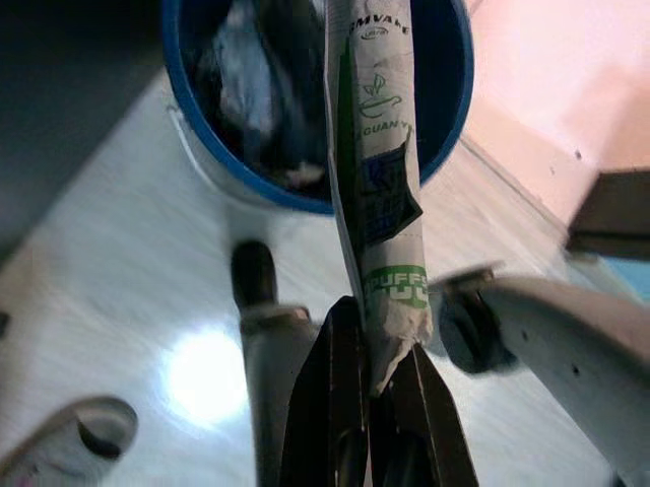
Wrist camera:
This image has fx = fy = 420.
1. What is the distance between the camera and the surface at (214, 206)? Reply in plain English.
Close to 610 mm.
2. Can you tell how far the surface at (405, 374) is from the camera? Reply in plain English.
About 74 mm.
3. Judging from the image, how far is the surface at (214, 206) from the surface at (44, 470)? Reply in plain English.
409 mm or so.
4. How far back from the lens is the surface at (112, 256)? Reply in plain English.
Roughly 565 mm.
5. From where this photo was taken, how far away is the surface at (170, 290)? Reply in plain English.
It's about 595 mm away.
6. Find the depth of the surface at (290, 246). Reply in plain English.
Close to 659 mm.
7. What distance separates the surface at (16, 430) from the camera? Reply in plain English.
That's 532 mm.
